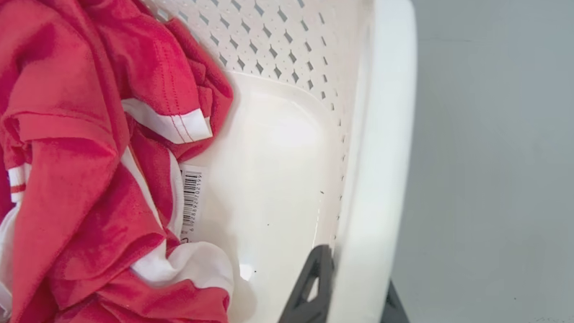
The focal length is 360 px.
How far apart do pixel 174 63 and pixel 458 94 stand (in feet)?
0.638

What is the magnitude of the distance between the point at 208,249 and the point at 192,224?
0.031 meters

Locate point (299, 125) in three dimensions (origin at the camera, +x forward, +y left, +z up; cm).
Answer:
(24.0, -0.9, 2.3)

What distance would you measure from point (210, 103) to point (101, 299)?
124 millimetres

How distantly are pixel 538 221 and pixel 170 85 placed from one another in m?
0.260

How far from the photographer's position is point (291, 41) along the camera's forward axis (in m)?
0.206

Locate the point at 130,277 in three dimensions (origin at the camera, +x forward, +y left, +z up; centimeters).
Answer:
(17.9, 7.6, -5.7)

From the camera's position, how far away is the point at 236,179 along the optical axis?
0.802 ft

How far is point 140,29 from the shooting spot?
0.215 meters

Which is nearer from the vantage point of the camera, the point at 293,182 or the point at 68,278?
the point at 68,278

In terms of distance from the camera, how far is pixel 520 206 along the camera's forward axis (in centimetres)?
23.7

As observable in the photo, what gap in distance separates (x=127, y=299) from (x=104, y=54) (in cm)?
12.1

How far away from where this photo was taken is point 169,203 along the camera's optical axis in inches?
8.73

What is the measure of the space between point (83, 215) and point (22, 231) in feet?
0.080

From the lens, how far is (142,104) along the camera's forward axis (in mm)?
220

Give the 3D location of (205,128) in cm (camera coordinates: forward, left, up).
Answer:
(23.0, 4.8, 1.9)

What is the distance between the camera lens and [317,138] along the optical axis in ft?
0.780

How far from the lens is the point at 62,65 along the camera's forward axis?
0.588ft

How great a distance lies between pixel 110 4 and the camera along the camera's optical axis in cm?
20.8

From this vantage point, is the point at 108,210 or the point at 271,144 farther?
the point at 271,144

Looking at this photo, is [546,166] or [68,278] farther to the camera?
[546,166]
